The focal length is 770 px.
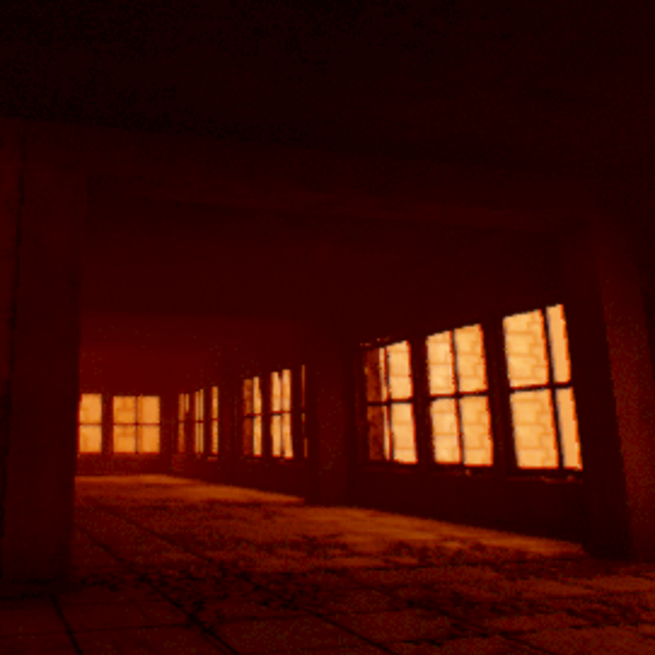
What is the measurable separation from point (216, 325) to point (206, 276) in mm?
3887

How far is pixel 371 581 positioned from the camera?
15.0 feet

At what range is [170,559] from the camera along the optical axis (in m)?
5.24

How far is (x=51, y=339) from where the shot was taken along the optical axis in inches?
167

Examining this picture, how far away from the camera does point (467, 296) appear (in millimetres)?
8153

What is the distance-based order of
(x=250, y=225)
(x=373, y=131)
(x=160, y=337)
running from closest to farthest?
(x=373, y=131) < (x=250, y=225) < (x=160, y=337)

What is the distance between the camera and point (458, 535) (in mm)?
6879

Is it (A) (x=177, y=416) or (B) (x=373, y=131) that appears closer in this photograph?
(B) (x=373, y=131)

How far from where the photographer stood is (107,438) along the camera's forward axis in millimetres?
18746

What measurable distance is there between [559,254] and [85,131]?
373 centimetres

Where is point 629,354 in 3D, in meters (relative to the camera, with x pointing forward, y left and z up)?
(5.95, -2.09, -0.14)

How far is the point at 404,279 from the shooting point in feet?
29.6

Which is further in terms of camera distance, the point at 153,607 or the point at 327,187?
the point at 327,187

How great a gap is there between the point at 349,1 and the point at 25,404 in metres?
2.69

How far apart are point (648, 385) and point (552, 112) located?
7.42 ft

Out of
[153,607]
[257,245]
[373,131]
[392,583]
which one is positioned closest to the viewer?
[153,607]

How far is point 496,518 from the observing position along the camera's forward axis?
7679 mm

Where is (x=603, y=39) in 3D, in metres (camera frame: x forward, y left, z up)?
(3.89, -1.32, 1.42)

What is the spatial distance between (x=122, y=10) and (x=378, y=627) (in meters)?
2.90

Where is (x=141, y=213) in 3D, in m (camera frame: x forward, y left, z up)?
(6.38, 1.60, 0.98)

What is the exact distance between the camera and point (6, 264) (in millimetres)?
4173

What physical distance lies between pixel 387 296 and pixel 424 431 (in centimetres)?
160
